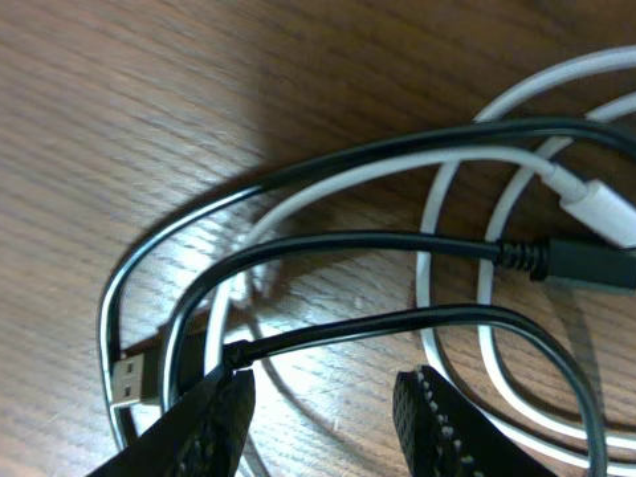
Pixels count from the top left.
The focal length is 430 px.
<question>How far apart, point to point, are point column 596, row 317 and point column 537, row 88?
(A) 196mm (B) 59mm (C) 131mm (D) 88mm</question>
<answer>B</answer>
<question>Tell me how far into the scene point column 391, row 57 sits, measured from the camera.
(A) 849mm (B) 188mm (C) 400mm (D) 88mm</question>
<answer>D</answer>
<question>distance camera point column 550, row 410
(A) 227mm (B) 117mm (C) 60mm (D) 31mm</question>
<answer>B</answer>
<question>Point column 322, row 404 — depth?
(A) 230mm (B) 121mm</question>
<answer>B</answer>
<question>Check whether the distance from the camera to point column 308, row 135 exceeds 200mm.
(A) Yes (B) No</question>
<answer>B</answer>
